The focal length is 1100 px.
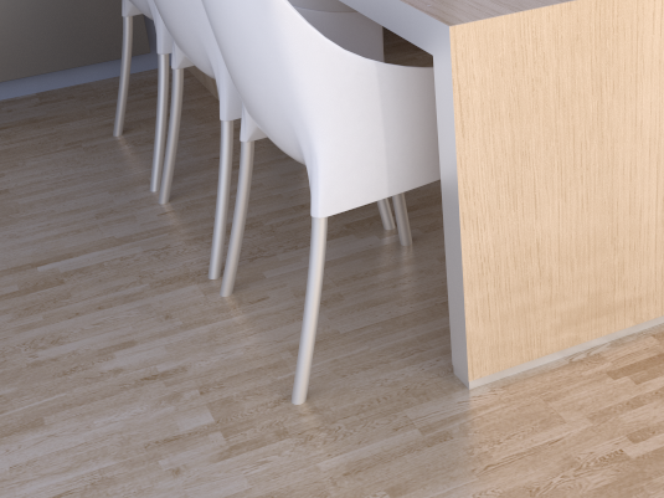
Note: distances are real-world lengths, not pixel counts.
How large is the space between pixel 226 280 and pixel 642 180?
3.17 ft

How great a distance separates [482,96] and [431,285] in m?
0.72

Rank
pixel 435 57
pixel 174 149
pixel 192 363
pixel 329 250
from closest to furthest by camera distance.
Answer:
pixel 435 57 → pixel 192 363 → pixel 329 250 → pixel 174 149

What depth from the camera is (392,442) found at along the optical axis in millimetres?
1993

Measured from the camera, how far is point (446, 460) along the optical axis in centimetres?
193

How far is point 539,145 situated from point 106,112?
2.10 meters

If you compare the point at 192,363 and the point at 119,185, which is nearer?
the point at 192,363

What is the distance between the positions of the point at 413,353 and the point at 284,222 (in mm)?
719

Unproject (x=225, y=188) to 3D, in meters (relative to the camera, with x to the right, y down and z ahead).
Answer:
(-0.24, -0.14, 2.55)

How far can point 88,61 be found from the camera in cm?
388

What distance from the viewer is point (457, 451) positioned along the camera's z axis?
6.39 feet

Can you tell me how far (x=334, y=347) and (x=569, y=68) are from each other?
0.77 metres

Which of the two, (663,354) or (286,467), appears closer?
(286,467)

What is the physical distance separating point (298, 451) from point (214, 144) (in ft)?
5.08

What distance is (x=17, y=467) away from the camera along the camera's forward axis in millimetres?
2057

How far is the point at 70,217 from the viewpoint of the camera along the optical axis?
2998 mm

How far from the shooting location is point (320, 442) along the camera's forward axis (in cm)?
202

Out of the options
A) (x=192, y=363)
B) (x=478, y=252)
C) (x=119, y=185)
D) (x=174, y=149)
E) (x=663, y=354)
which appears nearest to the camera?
(x=478, y=252)

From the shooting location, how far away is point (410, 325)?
7.67ft

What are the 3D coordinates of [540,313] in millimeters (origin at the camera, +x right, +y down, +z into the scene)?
(403, 125, 2099)

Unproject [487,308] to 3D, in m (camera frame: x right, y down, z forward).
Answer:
(0.29, 0.11, 2.04)

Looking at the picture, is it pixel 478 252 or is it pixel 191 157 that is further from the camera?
pixel 191 157

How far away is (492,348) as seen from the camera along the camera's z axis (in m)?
2.09
